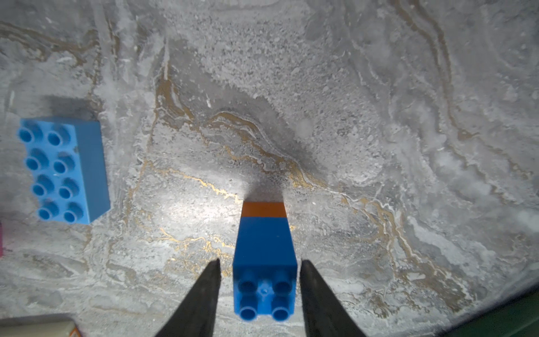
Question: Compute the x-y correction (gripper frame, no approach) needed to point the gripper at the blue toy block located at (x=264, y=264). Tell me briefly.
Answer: Shift it 1 millimetre right and 8 millimetres up.

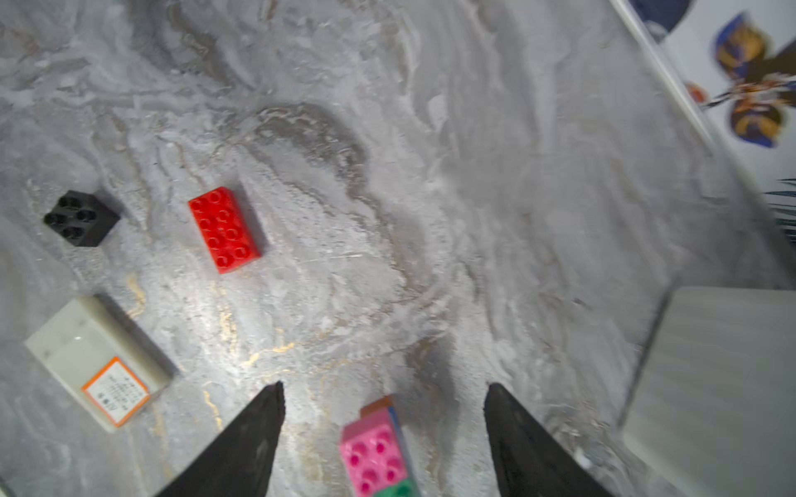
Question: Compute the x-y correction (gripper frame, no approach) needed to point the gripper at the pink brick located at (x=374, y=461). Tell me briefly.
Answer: Shift it 8 millimetres left and 94 millimetres down.

